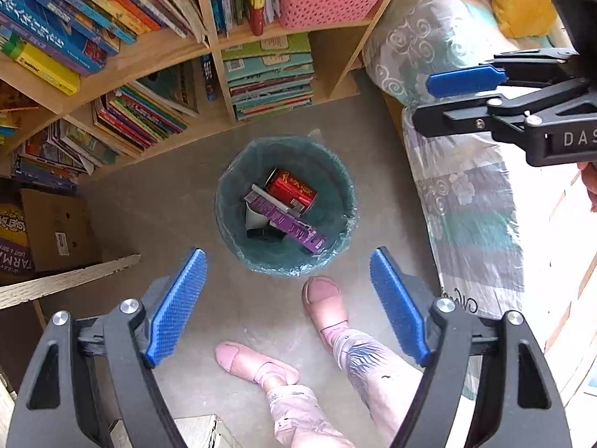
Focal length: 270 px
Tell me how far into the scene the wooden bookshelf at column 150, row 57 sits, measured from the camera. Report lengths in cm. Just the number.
34.1
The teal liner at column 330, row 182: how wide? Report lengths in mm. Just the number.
243
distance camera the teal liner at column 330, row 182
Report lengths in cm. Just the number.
52.1
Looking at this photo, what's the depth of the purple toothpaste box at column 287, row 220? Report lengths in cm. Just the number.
54.8
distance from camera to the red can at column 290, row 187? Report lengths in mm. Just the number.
578
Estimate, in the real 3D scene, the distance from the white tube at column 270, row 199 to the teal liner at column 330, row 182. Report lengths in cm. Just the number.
14.6
